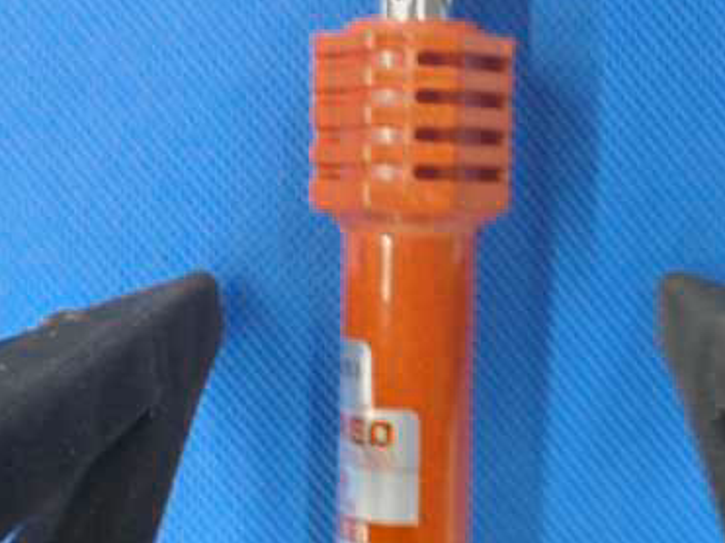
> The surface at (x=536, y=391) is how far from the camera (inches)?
Around 6.5 inches.
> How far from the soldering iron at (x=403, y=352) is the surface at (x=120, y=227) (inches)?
Just about 2.1 inches.
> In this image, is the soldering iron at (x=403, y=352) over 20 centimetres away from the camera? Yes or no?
No.
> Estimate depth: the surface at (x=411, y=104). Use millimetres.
The surface at (x=411, y=104) sits about 132 millimetres away.
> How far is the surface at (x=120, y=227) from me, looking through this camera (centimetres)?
Estimated at 17.2 centimetres.
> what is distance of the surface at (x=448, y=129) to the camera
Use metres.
The depth is 0.133 metres.
